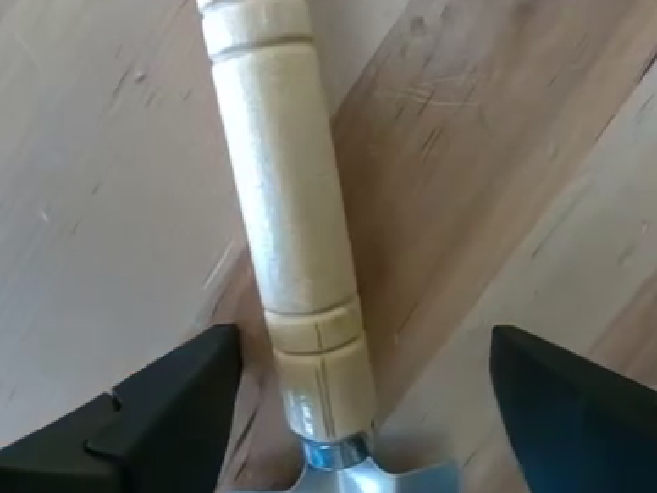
[request] How much distance separates the camera from the surface at (303, 258)?
(A) 18 cm (B) 8 cm (C) 4 cm
[reply] (B)
[request] Roughly how far is the surface at (444, 161) from the surface at (100, 346) in the actual scene?
(A) 14 cm (B) 60 cm (C) 29 cm (D) 7 cm
[reply] (D)
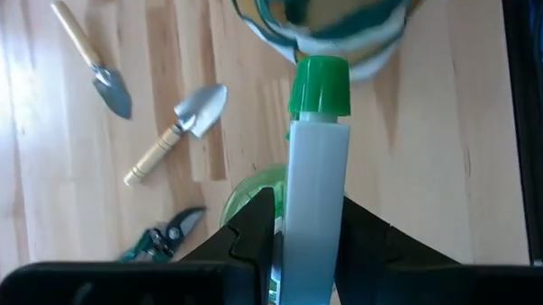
[request] How much distance separates the camera from the surface at (158, 210)?
(A) 20 cm (B) 11 cm (C) 37 cm
[reply] (C)
[request] Roughly how far is the surface at (144, 61) from the surface at (155, 204) in the actual scene?
(A) 10 cm (B) 19 cm
[reply] (B)
